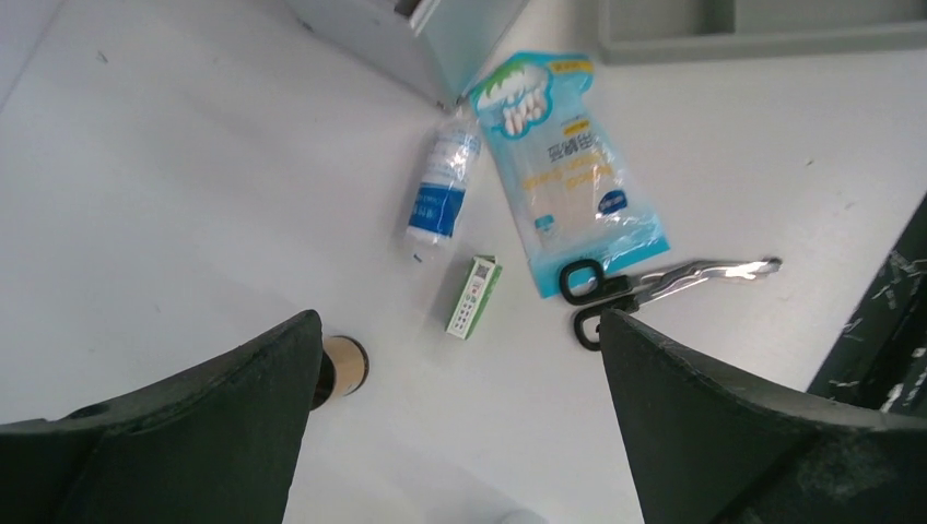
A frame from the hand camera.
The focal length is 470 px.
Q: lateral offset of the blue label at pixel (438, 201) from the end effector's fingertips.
Left by 1.7 centimeters.

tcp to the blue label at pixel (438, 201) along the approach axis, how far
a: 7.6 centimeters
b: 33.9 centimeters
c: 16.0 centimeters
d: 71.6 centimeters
c

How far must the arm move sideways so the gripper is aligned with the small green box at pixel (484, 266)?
Right by 1.4 centimeters.

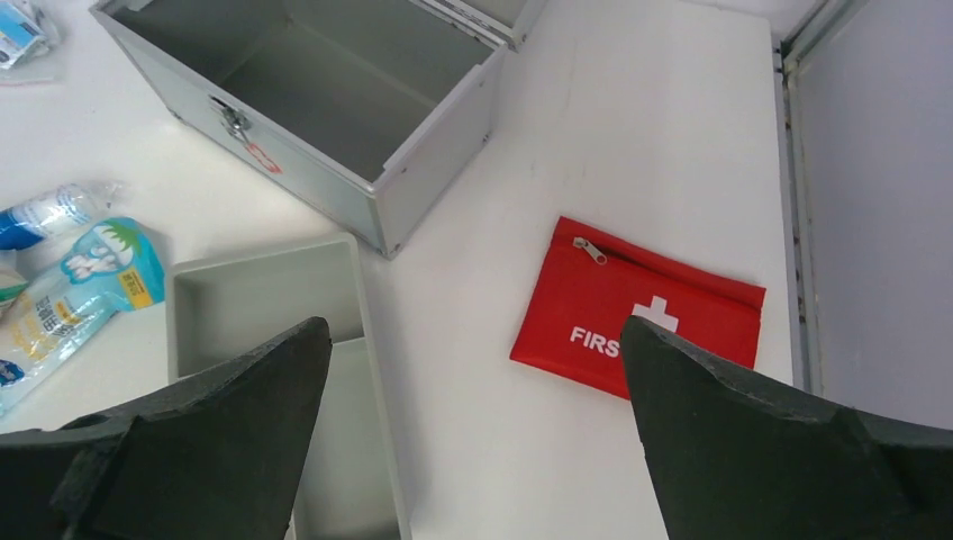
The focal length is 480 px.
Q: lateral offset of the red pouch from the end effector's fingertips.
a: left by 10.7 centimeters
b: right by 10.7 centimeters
b

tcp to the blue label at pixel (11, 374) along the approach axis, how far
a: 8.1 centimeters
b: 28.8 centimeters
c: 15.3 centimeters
a

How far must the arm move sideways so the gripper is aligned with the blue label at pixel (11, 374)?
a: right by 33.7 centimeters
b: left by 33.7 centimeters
b

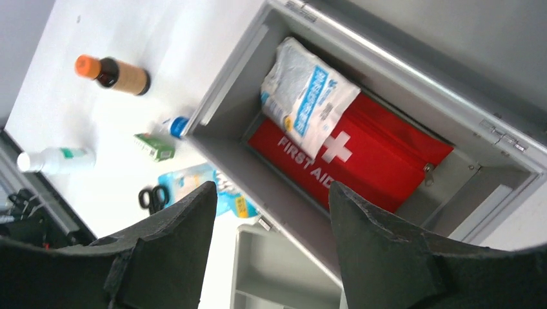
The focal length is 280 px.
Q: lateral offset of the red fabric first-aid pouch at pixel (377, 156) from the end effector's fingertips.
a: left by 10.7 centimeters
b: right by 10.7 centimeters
b

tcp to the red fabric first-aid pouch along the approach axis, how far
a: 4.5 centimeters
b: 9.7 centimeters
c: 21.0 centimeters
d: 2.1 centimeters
b

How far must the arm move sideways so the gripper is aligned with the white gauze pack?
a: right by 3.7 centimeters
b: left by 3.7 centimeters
a

